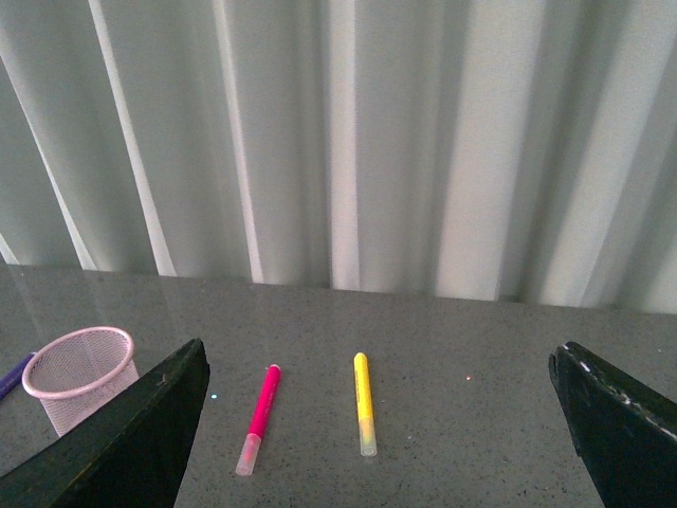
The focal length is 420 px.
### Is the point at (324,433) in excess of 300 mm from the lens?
Yes

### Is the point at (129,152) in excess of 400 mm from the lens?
Yes

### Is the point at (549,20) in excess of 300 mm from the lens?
Yes

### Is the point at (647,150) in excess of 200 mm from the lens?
Yes

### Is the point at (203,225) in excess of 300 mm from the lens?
Yes

